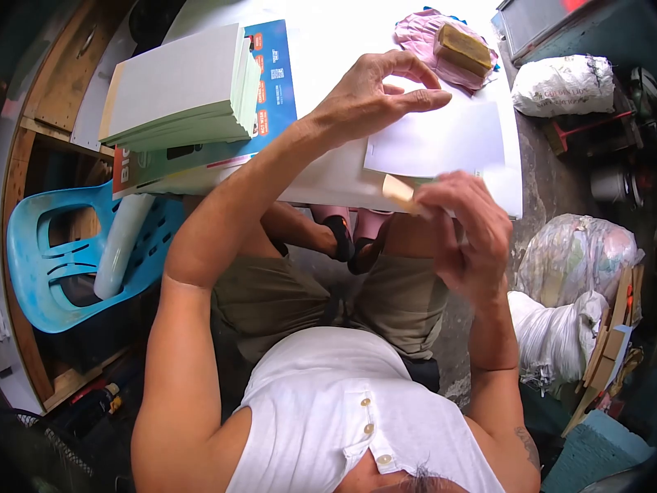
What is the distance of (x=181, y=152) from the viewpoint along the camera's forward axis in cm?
26.5

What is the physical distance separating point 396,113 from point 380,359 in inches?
14.31

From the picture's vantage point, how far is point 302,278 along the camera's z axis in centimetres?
54.4

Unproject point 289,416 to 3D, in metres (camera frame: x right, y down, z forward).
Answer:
(-0.039, 0.171, 0.209)

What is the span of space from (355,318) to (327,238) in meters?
0.250

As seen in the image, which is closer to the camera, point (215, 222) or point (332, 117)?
point (332, 117)

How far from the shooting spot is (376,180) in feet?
0.910

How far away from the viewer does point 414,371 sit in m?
0.435

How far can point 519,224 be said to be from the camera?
3.720 ft

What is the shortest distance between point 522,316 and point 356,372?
1175 millimetres

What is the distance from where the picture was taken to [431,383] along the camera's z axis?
1.436 ft

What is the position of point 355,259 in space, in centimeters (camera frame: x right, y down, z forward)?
(8.1, 4.1, 76.9)

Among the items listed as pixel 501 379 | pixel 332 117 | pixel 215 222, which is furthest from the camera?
pixel 501 379

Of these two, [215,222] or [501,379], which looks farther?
[501,379]

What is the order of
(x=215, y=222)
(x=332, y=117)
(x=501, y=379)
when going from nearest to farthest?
(x=332, y=117) → (x=215, y=222) → (x=501, y=379)

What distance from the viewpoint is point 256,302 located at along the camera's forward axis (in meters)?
0.447

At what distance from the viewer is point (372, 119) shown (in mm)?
183

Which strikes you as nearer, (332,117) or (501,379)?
(332,117)

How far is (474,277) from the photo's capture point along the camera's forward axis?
18.3cm

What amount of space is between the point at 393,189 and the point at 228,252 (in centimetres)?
18.8

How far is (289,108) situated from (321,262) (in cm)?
81.4

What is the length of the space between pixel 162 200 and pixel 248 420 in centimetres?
65.7

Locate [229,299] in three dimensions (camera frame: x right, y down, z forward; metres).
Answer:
(-0.185, 0.101, 0.442)
